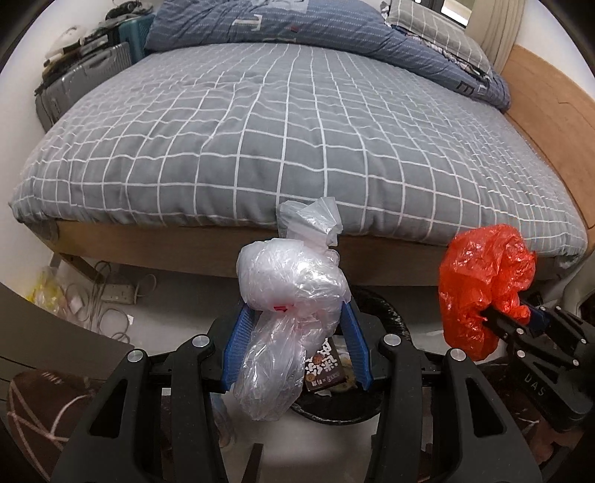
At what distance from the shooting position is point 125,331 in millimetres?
556

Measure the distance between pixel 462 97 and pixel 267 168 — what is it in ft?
3.931

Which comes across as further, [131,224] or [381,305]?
[381,305]

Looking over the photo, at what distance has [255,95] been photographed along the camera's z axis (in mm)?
296

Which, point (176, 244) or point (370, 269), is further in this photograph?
point (370, 269)

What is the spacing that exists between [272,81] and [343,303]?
1.433 ft

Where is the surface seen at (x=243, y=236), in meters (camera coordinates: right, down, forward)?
(-0.071, -0.011, 0.310)

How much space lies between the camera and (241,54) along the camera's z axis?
0.550 m

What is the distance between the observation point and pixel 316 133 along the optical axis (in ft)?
0.855

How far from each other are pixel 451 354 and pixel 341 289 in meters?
0.054

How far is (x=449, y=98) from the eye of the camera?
0.603m

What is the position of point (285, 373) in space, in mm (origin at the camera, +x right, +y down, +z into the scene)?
(-4, 57, 90)

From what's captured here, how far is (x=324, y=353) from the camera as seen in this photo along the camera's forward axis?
48.0cm

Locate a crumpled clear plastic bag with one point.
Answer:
[290, 297]

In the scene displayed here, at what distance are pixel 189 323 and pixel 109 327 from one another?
323 mm

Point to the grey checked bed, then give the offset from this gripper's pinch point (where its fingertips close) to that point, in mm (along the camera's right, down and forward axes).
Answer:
[298, 122], offset (4, -194, 140)

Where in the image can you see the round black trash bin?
(387, 320)

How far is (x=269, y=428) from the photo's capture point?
0.476 m

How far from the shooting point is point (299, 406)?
1.059ft
